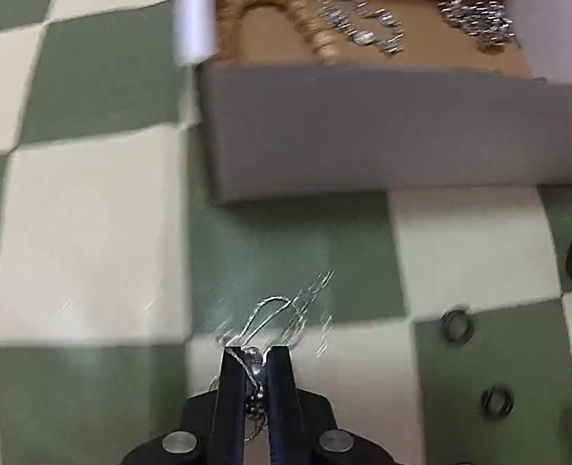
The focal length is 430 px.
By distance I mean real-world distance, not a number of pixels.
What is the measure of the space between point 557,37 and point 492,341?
155 millimetres

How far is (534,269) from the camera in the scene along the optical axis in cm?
15.5

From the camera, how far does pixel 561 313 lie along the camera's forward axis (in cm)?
15.0

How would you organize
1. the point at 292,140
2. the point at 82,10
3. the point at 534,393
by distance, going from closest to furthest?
the point at 292,140 < the point at 534,393 < the point at 82,10

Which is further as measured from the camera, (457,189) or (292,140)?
(457,189)

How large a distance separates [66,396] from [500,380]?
0.156 m

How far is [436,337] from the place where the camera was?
141 millimetres

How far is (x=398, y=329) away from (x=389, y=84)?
3.28 inches

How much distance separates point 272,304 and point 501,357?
0.294ft

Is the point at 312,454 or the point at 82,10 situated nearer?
the point at 312,454

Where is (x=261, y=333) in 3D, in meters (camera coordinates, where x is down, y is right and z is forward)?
(0.033, -0.008, 0.136)

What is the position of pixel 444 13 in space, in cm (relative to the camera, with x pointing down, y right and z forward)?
(-11.8, 8.7, 19.6)

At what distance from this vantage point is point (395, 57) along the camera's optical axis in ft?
0.599

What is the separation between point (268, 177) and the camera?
0.135 metres

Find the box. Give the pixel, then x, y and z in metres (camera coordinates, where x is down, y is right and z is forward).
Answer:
[416,138], at (-0.028, 0.040, 0.122)

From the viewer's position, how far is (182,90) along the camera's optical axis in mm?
165

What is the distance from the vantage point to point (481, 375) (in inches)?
5.45

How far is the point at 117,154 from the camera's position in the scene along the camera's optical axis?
153 millimetres
